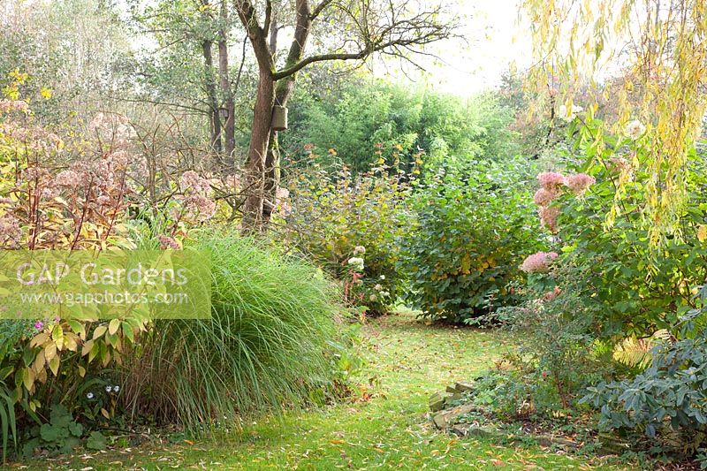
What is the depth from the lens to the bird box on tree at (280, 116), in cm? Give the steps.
Opposite edges: (280, 105), (279, 131)
Real span across the view ≈ 27.3 cm
Span in pixels = √((280 − 279)² + (131 − 105)²) = 26 px
Focal length ≈ 670 px
Depth = focal length × real span ÷ span in pixels = 670 × 27.3 ÷ 26 = 703.5 cm
